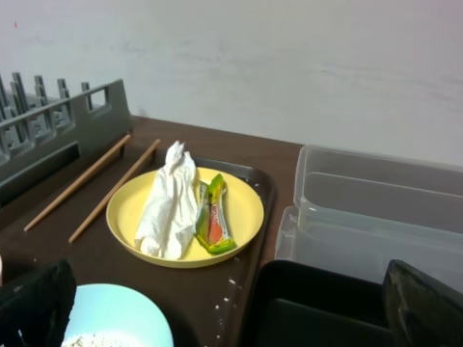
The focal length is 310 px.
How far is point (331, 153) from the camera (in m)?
0.348
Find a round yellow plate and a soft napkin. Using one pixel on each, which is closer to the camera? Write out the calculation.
Round yellow plate: at (241, 200), depth ≈ 40.3 cm
Soft napkin: at (166, 227), depth ≈ 34.0 cm
Comparison: 34.0 < 40.3
Closer: soft napkin
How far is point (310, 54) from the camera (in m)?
0.532
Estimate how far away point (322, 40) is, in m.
0.518
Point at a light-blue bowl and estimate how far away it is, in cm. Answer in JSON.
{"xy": [113, 308], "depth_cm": 23.8}
